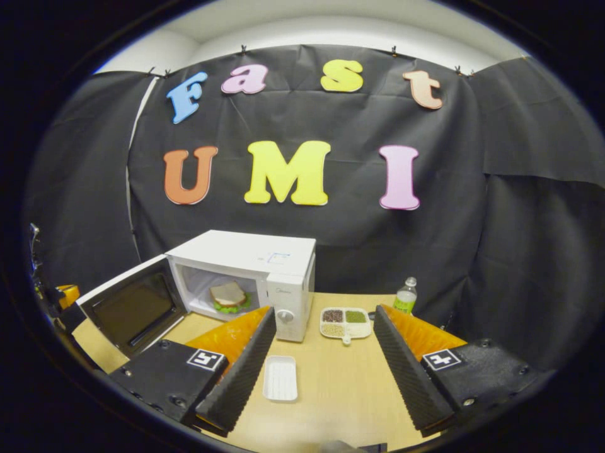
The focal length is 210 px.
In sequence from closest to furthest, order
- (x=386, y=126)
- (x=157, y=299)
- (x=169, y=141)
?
1. (x=157, y=299)
2. (x=386, y=126)
3. (x=169, y=141)

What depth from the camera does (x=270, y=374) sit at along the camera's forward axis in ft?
1.178

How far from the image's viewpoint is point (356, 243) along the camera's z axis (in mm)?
812

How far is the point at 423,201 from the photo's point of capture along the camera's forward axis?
709mm

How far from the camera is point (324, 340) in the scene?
0.498m

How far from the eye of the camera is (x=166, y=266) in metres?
0.481

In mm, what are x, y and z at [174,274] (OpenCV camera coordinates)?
(-384, 158, 497)

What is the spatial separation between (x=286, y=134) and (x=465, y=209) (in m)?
0.859

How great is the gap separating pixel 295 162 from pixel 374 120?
0.398 m

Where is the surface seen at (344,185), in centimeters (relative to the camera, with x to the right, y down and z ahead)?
(16.8, -19.1, 78.9)

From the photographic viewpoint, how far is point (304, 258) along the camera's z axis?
534mm

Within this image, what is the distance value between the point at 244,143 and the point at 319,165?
35.6cm

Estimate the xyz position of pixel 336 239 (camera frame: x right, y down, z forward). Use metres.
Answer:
(0.140, 0.061, 0.828)

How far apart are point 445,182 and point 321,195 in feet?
1.769

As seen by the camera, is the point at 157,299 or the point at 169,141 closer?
the point at 157,299

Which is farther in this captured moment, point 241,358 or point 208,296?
point 208,296

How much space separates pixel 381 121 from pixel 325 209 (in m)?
0.501

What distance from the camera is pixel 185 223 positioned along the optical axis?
2.955 ft

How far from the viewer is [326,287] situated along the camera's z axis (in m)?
0.880

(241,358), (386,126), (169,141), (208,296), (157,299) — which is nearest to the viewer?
(241,358)

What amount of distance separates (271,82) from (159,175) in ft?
2.594

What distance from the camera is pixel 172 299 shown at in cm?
49.8

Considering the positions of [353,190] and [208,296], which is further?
[353,190]
